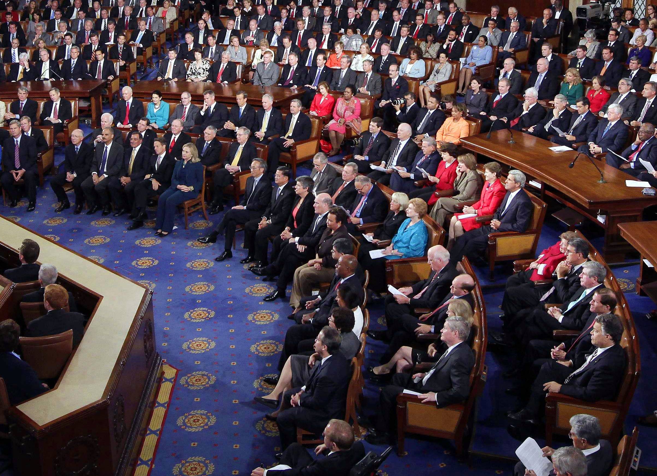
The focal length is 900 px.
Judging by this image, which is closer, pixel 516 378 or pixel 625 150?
pixel 516 378

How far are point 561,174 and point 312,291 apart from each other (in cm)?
306

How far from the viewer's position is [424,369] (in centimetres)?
632

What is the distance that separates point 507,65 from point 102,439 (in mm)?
8247

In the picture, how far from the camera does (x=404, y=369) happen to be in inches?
259

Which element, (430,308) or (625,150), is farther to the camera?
(625,150)

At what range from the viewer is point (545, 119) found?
1137 centimetres

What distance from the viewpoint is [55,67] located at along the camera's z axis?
15.3m

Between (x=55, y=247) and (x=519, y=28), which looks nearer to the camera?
(x=55, y=247)

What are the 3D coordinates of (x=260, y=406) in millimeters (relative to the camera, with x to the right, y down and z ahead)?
(-510, 1272, 6932)

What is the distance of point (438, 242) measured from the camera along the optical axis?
313 inches

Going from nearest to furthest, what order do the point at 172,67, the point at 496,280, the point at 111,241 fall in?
the point at 496,280
the point at 111,241
the point at 172,67

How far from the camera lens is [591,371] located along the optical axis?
5788mm

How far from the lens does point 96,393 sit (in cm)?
569

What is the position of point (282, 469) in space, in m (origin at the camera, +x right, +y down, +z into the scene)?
(-0.26, 1.34, 5.33)

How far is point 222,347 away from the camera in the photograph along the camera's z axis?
7840mm

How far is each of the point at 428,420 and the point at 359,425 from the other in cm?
61

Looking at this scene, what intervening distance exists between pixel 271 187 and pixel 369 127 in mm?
2208

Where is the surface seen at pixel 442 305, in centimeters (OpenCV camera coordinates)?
(88, 52, 696)

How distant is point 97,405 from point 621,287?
518 centimetres

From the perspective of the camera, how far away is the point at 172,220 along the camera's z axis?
10.5 m

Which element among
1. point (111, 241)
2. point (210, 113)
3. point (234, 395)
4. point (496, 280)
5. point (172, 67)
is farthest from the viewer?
point (172, 67)

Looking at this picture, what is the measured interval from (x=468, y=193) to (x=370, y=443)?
3576mm
